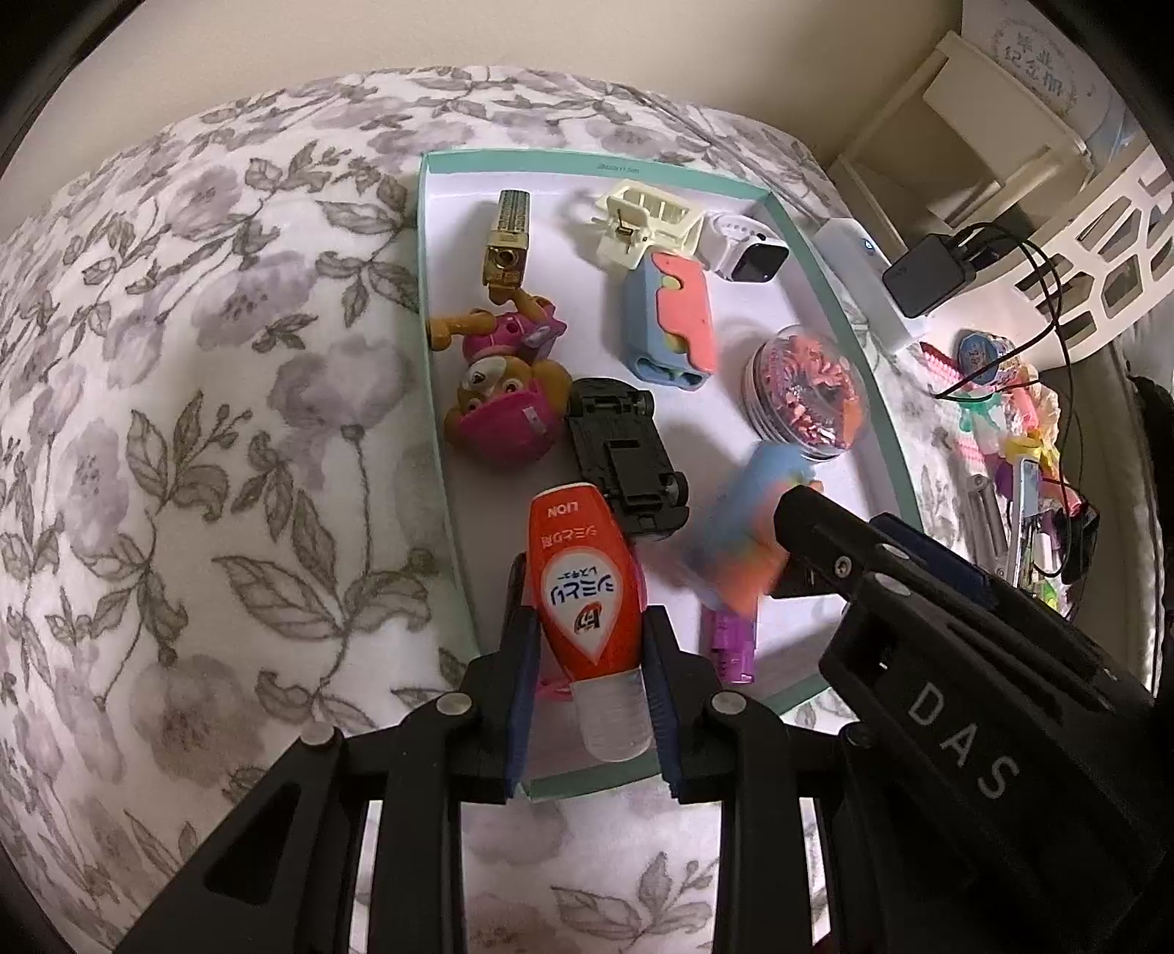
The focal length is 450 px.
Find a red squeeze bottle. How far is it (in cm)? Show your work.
Pixel: (580, 564)
Endpoints: (547, 638), (640, 606)
Span in the image = √((640 - 547)² + (638 - 606)²) = 98 px
Real span ≈ 2.5 cm
Distance from the camera = focal length · real span / span in the image = 450 · 2.5 / 98 = 11.5 cm
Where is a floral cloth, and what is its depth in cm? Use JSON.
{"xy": [226, 555], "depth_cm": 13.5}
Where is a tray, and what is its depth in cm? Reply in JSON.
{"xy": [706, 435], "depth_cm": 19.9}
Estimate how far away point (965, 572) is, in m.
0.100
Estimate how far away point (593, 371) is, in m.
0.191
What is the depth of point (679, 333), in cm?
18.6
